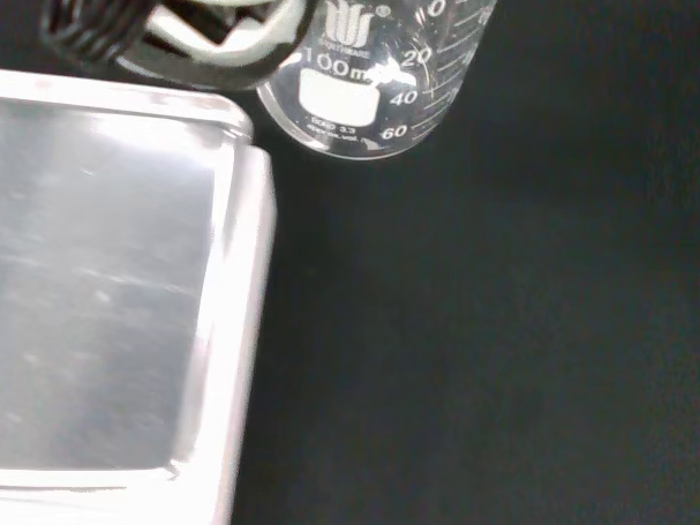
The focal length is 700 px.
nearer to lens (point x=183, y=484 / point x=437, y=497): point x=183, y=484
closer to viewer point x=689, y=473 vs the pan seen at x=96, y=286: pan seen at x=96, y=286
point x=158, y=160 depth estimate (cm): 29
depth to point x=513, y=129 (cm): 39
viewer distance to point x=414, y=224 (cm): 36
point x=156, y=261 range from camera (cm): 27
